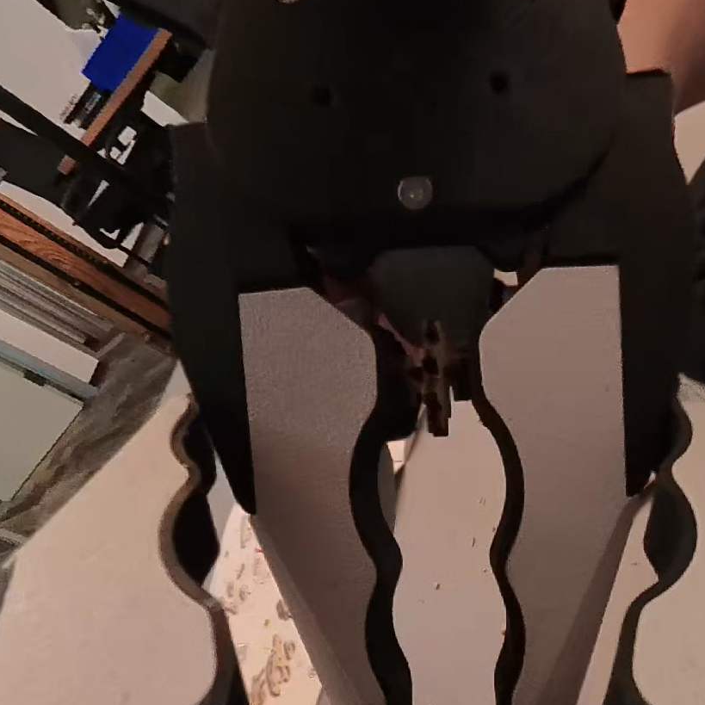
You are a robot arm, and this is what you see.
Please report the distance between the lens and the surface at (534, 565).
It's about 4.5 in away.

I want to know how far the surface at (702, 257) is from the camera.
The surface at (702, 257) sits about 9.8 in away.

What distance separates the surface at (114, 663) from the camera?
2.9 in from the camera.

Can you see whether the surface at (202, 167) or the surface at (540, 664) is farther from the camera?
The surface at (202, 167) is the more distant one.

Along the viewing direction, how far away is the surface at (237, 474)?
About 5.1 in.

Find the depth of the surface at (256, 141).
Around 5.1 in.

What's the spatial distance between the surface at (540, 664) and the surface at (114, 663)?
Around 2.8 in, point to point.

